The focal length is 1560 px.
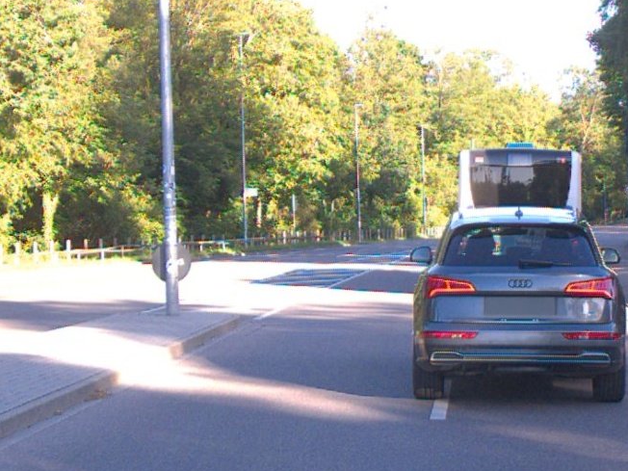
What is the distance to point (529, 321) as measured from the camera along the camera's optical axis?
12.5 metres

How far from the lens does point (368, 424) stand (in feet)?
40.6

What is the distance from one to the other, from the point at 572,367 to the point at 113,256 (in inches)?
2598

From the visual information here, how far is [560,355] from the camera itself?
1245 centimetres

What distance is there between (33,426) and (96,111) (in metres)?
58.9

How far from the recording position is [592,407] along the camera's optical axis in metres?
13.4

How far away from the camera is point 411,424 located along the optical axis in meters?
12.4

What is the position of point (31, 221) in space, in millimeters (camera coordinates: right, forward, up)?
(-13861, 77344, 694)

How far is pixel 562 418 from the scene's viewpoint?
12808 millimetres

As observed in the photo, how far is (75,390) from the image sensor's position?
13807 mm

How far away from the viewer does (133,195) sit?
80568 millimetres

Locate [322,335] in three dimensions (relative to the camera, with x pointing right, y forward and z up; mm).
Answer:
(121, 22183, -1352)

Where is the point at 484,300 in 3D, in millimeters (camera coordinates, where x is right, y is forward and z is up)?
(1390, 12614, -500)

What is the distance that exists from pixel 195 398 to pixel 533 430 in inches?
141

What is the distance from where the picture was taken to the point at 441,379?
1271 centimetres
